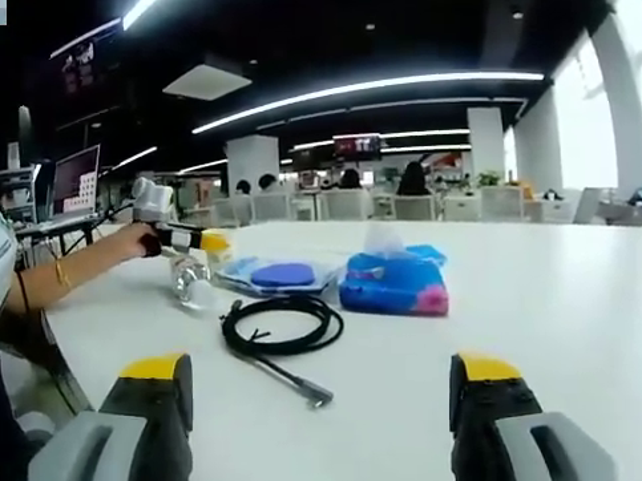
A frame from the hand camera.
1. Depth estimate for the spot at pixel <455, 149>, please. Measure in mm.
I'd say 4771 mm.
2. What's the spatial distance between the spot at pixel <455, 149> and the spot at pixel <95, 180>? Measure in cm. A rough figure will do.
It's about 547 cm.
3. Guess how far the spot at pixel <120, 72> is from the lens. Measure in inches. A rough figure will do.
About 26 in.
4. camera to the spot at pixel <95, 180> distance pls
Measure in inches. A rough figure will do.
Depth: 29 in.
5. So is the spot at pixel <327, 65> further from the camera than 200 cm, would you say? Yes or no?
Yes.
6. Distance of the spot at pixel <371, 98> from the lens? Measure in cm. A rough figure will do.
453 cm.
